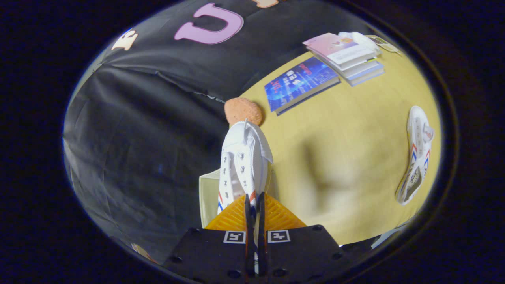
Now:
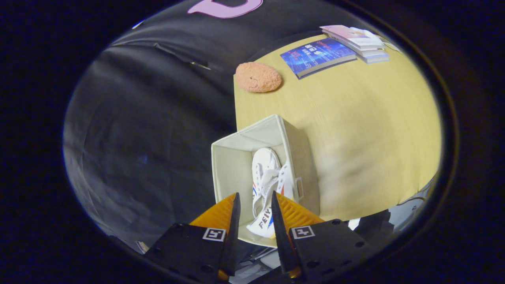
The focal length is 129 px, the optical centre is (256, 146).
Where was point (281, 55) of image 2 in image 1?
[265, 86]
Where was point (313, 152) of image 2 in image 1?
[278, 188]
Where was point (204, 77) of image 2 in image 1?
[206, 105]
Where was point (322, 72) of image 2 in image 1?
[299, 106]
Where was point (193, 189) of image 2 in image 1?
[193, 204]
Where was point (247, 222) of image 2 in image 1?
hidden
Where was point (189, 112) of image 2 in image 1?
[192, 140]
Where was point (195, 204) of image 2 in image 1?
[193, 215]
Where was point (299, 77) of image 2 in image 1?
[277, 113]
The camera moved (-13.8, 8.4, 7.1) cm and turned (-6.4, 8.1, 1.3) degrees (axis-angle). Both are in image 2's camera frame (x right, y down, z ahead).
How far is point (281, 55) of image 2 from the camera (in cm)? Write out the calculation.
Match in image 1: (265, 86)
Lens distortion: too large to triangulate
Depth ≈ 39.1 cm
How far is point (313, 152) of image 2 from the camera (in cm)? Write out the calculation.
Match in image 1: (278, 188)
Lens distortion: too large to triangulate
Depth ≈ 33.0 cm
